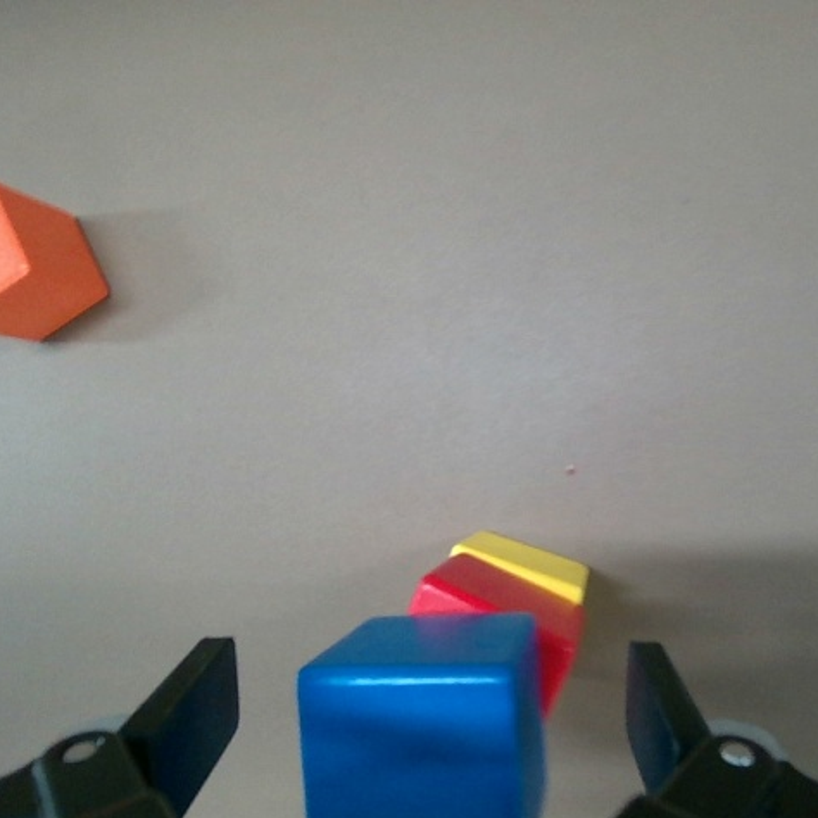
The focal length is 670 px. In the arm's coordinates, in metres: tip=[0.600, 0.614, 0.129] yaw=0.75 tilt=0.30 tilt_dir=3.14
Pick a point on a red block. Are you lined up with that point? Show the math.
Red block: at (496, 608)
Going straight down, the gripper lands at: (440, 659)
Error right in the image: about 0.007 m
Error up in the image: about 0.006 m
Image right, in the arm's axes = (cos(yaw), sin(yaw)) = (cos(0.75), sin(0.75)) = (0.732, 0.682)
Image up, in the arm's axes = (-sin(yaw), cos(yaw)) = (-0.682, 0.732)
Move = error right * image right + error up * image up = 0.007 * (0.732, 0.682) + 0.006 * (-0.682, 0.732) = (0.001, 0.009) m
Target = tip + move = (0.600, 0.614) + (0.001, 0.009) = (0.601, 0.623) m
Length of the move = sqrt(0.001^2 + 0.009^2) = 0.009 m
Lined up (within 0.02 m)? 0.009 < 0.02, so yes
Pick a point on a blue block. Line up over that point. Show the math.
Blue block: at (423, 717)
Going straight down, the gripper lands at: (440, 659)
Error right in the image: about 0.003 m
Error up in the image: about -0.004 m
Image right, in the arm's axes = (cos(yaw), sin(yaw)) = (cos(0.75), sin(0.75)) = (0.732, 0.682)
Image up, in the arm's axes = (-sin(yaw), cos(yaw)) = (-0.682, 0.732)
Move = error right * image right + error up * image up = 0.003 * (0.732, 0.682) + (-0.004) * (-0.682, 0.732) = (0.005, -0.001) m
Target = tip + move = (0.600, 0.614) + (0.005, -0.001) = (0.605, 0.613) m
Length of the move = sqrt(0.005^2 + (-0.001)^2) = 0.005 m
Lined up already (within 0.02 m)? 0.005 < 0.02, so yes
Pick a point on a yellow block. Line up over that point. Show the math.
Yellow block: at (522, 565)
Going straight down, the gripper lands at: (440, 659)
Error right in the image: about 0.005 m
Error up in the image: about 0.011 m
Image right, in the arm's axes = (cos(yaw), sin(yaw)) = (cos(0.75), sin(0.75)) = (0.732, 0.682)
Image up, in the arm's axes = (-sin(yaw), cos(yaw)) = (-0.682, 0.732)
Move = error right * image right + error up * image up = 0.005 * (0.732, 0.682) + 0.011 * (-0.682, 0.732) = (-0.004, 0.011) m
Target = tip + move = (0.600, 0.614) + (-0.004, 0.011) = (0.596, 0.625) m
Length of the move = sqrt((-0.004)^2 + 0.011^2) = 0.012 m
Lined up already (within 0.02 m)? 0.012 < 0.02, so yes
